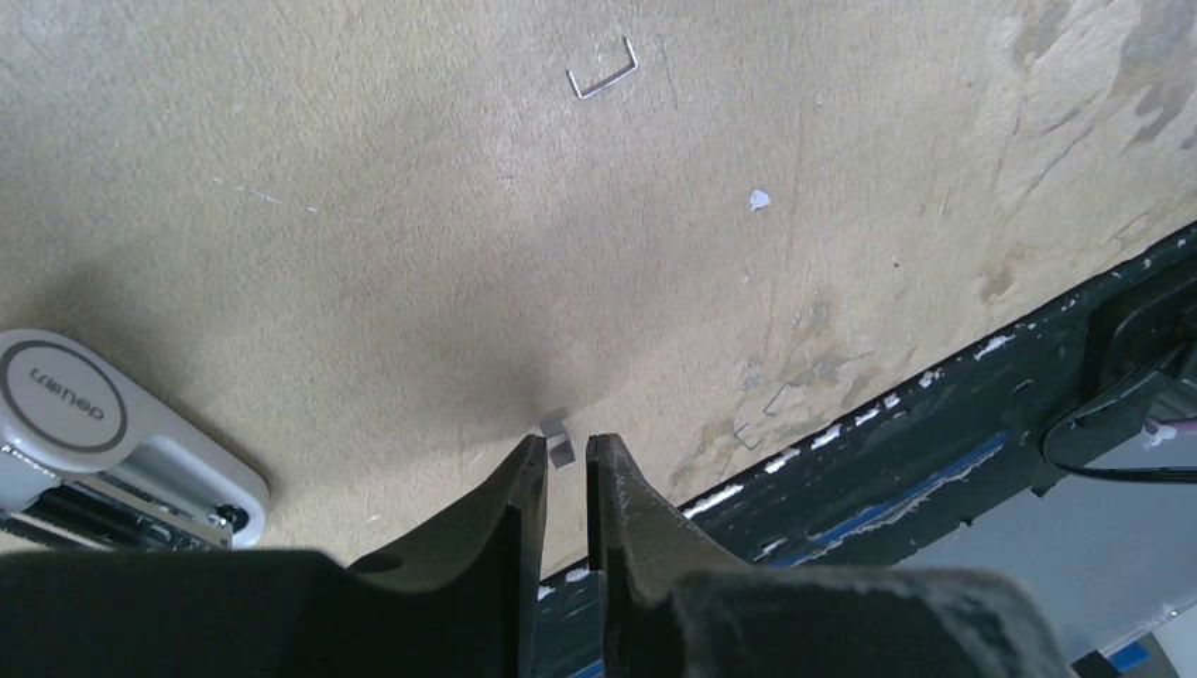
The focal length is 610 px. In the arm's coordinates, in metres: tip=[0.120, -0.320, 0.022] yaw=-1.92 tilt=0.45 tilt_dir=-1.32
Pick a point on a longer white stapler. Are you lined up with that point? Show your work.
Longer white stapler: pixel (117, 480)
Spot straight below the gripper: (558, 413)
Offset right in the image ≈ -0.086 m
Offset up in the image ≈ 0.024 m (measured parallel to the ground, though from here the point appears below the landing spot)
Image right, in the arm's axes = (cos(yaw), sin(yaw)) = (cos(-1.92), sin(-1.92)) = (-0.342, -0.940)
Image up, in the arm's axes = (-sin(yaw), cos(yaw)) = (0.940, -0.342)
Move = offset right · image right + offset up · image up = -0.086 · (-0.342, -0.940) + 0.024 · (0.940, -0.342) = (0.052, 0.073) m
New position = tip + move = (0.120, -0.320) + (0.052, 0.073) = (0.172, -0.247) m
Distance to move = √(0.052² + 0.073²) = 0.090 m
Lined up (within 0.02 m)? 0.090 ≥ 0.02, so no
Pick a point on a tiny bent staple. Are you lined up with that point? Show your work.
Tiny bent staple: pixel (583, 95)
Spot straight below the gripper: (558, 413)
Offset right in the image ≈ 0.007 m
Offset up in the image ≈ 0.079 m
Image right, in the arm's axes = (cos(yaw), sin(yaw)) = (cos(-1.92), sin(-1.92)) = (-0.342, -0.940)
Image up, in the arm's axes = (-sin(yaw), cos(yaw)) = (0.940, -0.342)
Move = offset right · image right + offset up · image up = 0.007 · (-0.342, -0.940) + 0.079 · (0.940, -0.342) = (0.072, -0.034) m
New position = tip + move = (0.120, -0.320) + (0.072, -0.034) = (0.192, -0.354) m
Distance to move = √(0.072² + (-0.034)²) = 0.080 m
Lined up (within 0.02 m)? 0.080 ≥ 0.02, so no
